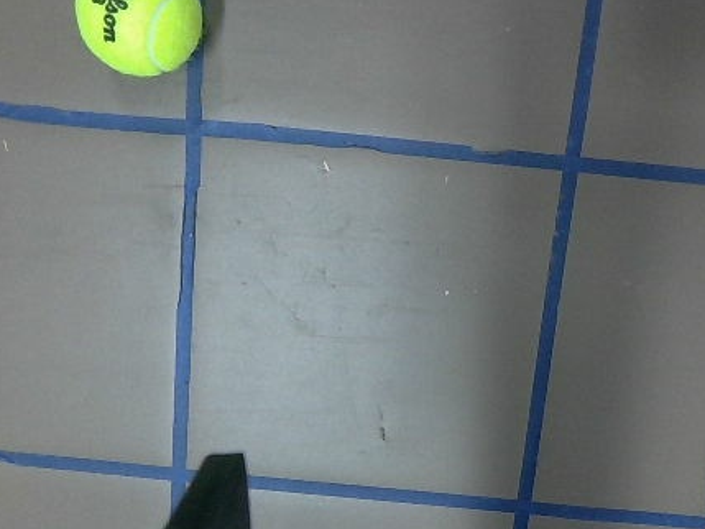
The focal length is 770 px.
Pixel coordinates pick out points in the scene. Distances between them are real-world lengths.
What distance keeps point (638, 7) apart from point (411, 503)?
35.6cm

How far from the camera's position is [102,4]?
423 mm

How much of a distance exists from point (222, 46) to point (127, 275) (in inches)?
6.26

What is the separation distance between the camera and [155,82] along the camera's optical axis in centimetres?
49.1

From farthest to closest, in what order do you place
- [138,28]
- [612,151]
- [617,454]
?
1. [617,454]
2. [612,151]
3. [138,28]

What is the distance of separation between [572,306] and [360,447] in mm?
172

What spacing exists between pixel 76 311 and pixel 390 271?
20.8 centimetres

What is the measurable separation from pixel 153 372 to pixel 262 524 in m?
0.13

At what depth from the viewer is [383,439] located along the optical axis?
0.52 meters

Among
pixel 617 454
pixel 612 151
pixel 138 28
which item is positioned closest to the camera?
pixel 138 28

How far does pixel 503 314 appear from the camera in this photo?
1.632ft

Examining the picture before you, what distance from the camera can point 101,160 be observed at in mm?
503

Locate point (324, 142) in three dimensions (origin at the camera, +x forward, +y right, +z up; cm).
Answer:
(48.8, -1.7, 7.7)

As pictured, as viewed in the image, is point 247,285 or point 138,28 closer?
point 138,28

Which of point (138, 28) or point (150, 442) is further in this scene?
point (150, 442)

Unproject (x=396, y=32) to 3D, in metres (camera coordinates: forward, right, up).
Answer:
(0.471, 0.027, 0.142)

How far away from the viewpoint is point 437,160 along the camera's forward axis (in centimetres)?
48.3

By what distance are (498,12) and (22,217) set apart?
1.075 ft

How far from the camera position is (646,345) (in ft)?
1.62

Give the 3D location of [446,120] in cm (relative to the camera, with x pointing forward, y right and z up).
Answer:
(47.8, 5.8, 9.0)

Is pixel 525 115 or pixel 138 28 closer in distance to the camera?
pixel 138 28

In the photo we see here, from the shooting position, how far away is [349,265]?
501mm

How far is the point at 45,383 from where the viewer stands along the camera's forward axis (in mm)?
535
